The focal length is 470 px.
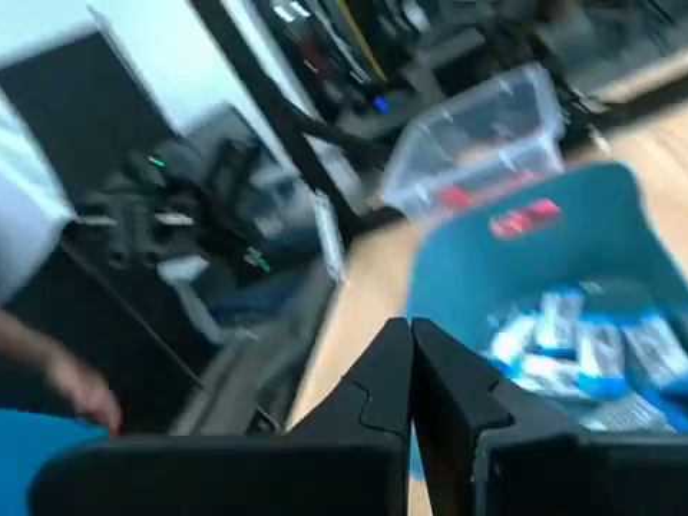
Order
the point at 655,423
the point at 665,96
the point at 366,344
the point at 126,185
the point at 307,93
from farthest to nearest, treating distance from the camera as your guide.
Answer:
the point at 307,93 > the point at 126,185 > the point at 665,96 > the point at 366,344 > the point at 655,423

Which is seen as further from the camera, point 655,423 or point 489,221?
point 489,221

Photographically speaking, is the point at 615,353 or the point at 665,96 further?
the point at 665,96

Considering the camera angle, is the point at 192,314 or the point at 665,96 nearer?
the point at 665,96

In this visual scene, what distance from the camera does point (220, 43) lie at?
2.248 ft

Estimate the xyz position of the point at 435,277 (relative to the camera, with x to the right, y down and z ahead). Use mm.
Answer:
(83, 17, 417)

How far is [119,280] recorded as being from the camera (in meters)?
2.305

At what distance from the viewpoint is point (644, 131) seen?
1.978 ft

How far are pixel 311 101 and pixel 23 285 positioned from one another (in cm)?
244.1

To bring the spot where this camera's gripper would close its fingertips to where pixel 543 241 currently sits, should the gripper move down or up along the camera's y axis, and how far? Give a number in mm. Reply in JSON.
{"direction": "up", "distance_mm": 34}

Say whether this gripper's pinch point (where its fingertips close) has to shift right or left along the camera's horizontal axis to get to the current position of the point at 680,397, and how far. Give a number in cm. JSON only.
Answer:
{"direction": "right", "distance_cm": 20.6}

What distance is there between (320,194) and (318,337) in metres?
0.269

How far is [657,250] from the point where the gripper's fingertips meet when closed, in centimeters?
30.6

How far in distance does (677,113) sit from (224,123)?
3147 mm

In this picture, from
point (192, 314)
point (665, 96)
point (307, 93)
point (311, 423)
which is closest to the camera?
point (311, 423)

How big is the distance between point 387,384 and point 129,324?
2.490 meters

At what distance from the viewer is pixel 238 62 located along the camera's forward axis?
69.7 cm

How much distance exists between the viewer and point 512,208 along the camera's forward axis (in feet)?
1.375

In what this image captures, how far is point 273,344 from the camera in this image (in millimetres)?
2478

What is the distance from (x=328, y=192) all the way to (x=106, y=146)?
5.856ft

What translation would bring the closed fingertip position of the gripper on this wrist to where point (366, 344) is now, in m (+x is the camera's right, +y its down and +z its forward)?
(0.011, 0.086, 0.453)

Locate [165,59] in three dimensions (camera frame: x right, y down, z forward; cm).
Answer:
(-113.4, -126.7, 302.3)

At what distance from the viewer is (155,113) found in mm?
2414

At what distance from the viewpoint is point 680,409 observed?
0.288 metres

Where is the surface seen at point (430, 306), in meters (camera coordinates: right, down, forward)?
(0.074, 0.041, 0.394)

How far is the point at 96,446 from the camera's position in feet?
0.118

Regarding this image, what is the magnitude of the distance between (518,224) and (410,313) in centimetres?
14.9
